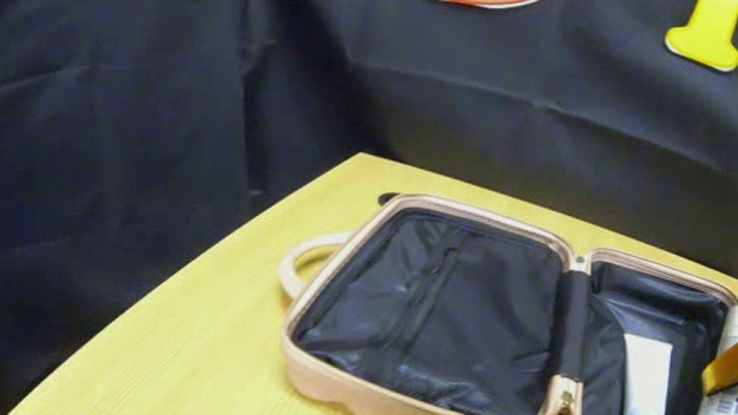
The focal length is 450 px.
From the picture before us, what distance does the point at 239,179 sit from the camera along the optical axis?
756mm

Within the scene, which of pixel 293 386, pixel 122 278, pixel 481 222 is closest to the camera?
pixel 293 386

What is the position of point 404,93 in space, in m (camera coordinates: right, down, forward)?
(0.048, -0.204, 0.665)

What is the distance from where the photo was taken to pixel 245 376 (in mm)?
313

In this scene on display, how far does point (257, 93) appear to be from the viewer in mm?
724

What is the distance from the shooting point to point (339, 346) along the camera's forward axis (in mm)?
288

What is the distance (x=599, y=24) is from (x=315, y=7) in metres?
0.429

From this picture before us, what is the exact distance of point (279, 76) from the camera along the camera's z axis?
71.6 cm

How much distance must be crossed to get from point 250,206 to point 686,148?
73.1cm

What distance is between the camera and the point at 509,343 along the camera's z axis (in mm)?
313

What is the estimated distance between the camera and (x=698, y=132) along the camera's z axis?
477 mm

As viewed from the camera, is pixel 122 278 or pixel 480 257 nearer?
pixel 480 257

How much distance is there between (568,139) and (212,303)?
0.521 meters

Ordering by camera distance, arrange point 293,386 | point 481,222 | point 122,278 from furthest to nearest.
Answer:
point 122,278, point 481,222, point 293,386

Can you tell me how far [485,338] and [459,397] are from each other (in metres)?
0.071

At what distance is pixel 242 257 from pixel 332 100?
15.05 inches

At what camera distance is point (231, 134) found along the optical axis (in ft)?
2.333

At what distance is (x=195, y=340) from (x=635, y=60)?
2.082 feet

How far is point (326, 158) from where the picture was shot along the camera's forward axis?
78.0 cm

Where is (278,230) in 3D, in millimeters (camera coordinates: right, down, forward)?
(-106, 27, 506)

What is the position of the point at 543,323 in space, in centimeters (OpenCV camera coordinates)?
(14.7, 10.9, 33.6)

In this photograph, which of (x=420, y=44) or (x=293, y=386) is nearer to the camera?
(x=293, y=386)

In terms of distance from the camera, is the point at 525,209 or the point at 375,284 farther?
the point at 525,209
